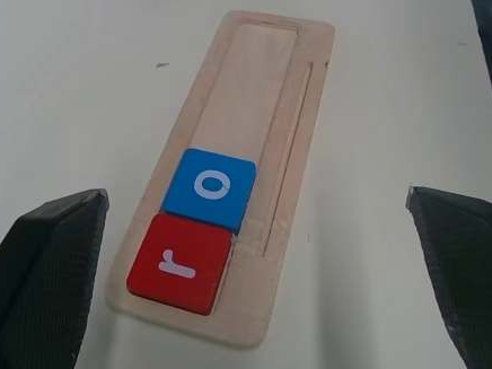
Set the gripper width for the blue block @ (212, 184): how wide is it? [cm] Number only.
2.8

In the actual world, the blue block @ (212, 184) is how far from the wooden tray @ (254, 96)? [cm] Number only.
5.2

is the wooden tray thinner than 3 cm across
(Y/N)
N

Depth-wise, the wooden tray or the blue block @ (212, 184): which comes first?
blue block

